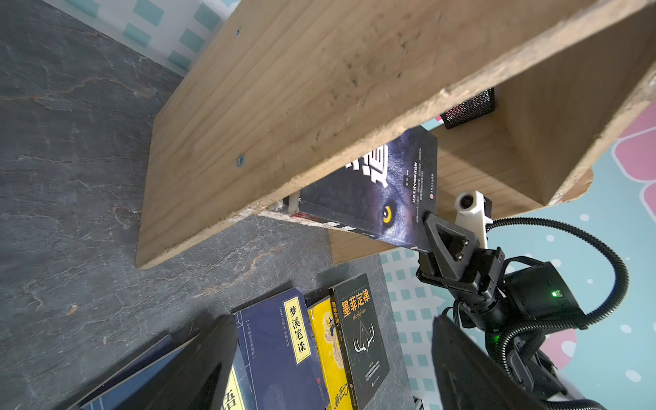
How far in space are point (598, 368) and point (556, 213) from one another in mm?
326

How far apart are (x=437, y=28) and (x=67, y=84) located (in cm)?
39.7

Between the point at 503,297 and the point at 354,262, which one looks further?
the point at 354,262

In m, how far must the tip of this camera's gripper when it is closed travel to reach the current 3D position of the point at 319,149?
0.080

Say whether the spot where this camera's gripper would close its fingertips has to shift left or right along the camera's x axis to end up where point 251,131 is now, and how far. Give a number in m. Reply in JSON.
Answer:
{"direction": "left", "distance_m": 0.057}

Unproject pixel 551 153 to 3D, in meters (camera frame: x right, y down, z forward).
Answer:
(0.235, -0.045, 0.245)

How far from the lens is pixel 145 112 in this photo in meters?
0.324

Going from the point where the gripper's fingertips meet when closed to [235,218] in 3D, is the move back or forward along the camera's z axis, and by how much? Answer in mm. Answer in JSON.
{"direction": "forward", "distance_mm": 74}

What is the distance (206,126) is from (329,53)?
5.71 inches

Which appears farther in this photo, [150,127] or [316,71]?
[150,127]

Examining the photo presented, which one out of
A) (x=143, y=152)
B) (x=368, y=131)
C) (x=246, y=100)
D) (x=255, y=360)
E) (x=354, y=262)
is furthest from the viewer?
(x=354, y=262)

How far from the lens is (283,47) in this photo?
0.159m

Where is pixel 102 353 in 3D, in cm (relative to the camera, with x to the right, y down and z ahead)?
(-22.3, 14.1, 22.2)

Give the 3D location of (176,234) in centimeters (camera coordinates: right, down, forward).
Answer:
(-14.4, 3.1, 21.0)

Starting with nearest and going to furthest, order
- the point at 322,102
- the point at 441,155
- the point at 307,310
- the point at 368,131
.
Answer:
the point at 368,131 < the point at 322,102 < the point at 307,310 < the point at 441,155

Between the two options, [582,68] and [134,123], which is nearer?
[582,68]

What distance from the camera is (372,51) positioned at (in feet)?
0.363

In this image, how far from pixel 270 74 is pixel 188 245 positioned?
0.156 metres

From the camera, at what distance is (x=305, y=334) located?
40.1 cm

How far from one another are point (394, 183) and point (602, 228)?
2.113 feet

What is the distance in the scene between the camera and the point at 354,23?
12.0cm

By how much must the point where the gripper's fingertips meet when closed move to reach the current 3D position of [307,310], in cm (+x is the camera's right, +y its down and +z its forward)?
(-4.4, 14.0, 32.5)

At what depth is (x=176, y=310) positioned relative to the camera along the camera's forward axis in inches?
11.01

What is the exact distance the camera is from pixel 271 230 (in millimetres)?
441

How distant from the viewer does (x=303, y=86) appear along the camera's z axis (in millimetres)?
138

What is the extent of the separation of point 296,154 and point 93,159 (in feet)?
0.939

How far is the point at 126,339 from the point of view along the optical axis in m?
0.238
